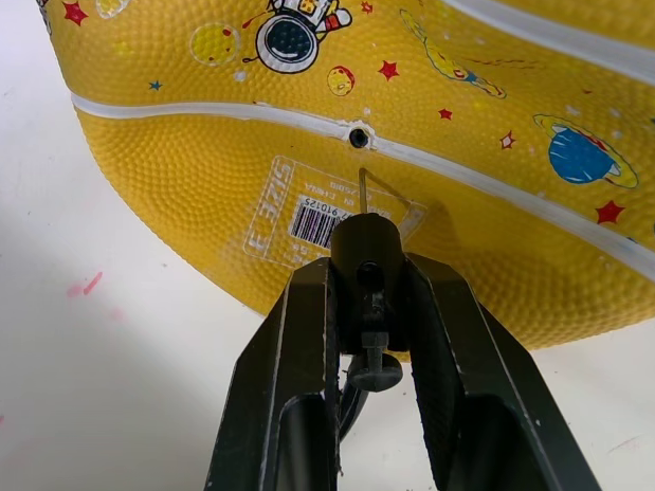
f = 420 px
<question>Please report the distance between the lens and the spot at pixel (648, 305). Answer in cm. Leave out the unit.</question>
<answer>8.7</answer>
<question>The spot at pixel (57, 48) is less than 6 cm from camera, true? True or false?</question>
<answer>false</answer>
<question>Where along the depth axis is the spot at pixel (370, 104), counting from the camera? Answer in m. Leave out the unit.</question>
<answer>0.109</answer>
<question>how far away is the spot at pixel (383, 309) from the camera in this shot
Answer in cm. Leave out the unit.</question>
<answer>8.9</answer>
